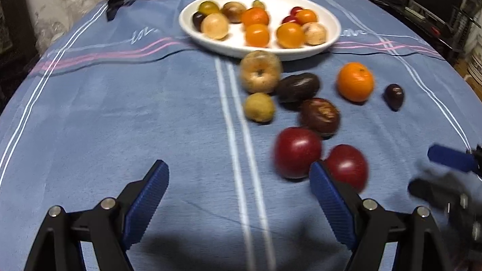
Can you estimate how wide the small yellow fruit @ (259,108) actually is? Round it. Answer in a sentence. To fit around the small yellow fruit @ (259,108), the fingers should spread 3cm.
Depth to the dark oval fruit @ (319,114), please. Round it. Answer in a sentence. The dark oval fruit @ (319,114) lies at roughly 17cm from the camera.
Which of the small yellow fruit @ (259,108) and the white plate @ (278,3) is the camera farther from? Answer in a sentence. Of the small yellow fruit @ (259,108) and the white plate @ (278,3), the one with the larger depth is the white plate.
what's the real distance the dark oval fruit @ (319,114) to the small yellow fruit @ (259,108)
Round it. Reply in plain English. Straight-line distance, the dark oval fruit @ (319,114) to the small yellow fruit @ (259,108): 5cm.
